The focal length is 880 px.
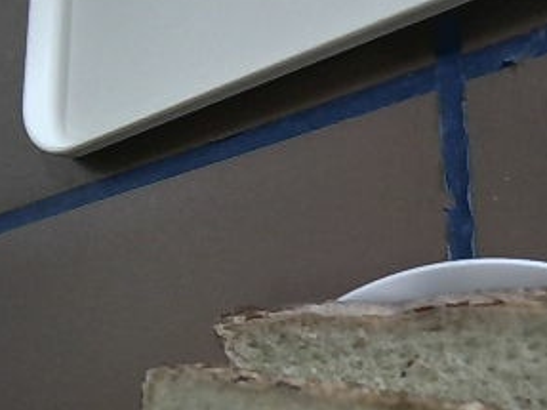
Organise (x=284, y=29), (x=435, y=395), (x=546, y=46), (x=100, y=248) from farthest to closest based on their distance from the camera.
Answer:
(x=100, y=248) → (x=284, y=29) → (x=546, y=46) → (x=435, y=395)

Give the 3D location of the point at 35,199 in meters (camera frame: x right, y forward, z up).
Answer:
(-0.106, 0.408, 0.002)

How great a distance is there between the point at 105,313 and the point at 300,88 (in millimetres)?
119

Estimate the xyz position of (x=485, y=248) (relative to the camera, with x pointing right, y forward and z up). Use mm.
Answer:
(64, 262, -13)

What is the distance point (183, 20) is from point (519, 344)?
0.750 feet

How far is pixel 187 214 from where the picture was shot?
34.5 cm

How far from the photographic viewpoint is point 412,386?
0.21 metres

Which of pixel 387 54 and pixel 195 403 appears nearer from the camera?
pixel 195 403

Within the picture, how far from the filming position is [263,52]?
1.117 feet

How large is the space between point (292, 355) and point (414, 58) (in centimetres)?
12.0

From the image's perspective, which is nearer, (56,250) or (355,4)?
(355,4)

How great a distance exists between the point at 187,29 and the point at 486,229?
168 millimetres

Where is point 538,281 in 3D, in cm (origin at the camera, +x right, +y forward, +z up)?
(6.6, 21.5, -1.9)

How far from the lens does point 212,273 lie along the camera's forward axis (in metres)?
0.33

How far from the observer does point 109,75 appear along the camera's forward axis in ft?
1.30

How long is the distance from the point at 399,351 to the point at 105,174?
0.661 feet

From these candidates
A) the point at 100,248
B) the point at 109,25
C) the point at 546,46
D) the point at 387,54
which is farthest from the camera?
the point at 109,25

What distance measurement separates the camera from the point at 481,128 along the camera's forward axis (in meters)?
0.28

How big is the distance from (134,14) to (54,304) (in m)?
0.13

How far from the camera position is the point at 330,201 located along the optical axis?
30.4 cm

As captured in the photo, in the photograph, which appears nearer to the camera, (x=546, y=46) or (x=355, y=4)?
(x=546, y=46)

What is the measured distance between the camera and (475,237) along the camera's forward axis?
0.27 metres

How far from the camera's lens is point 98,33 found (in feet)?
1.35
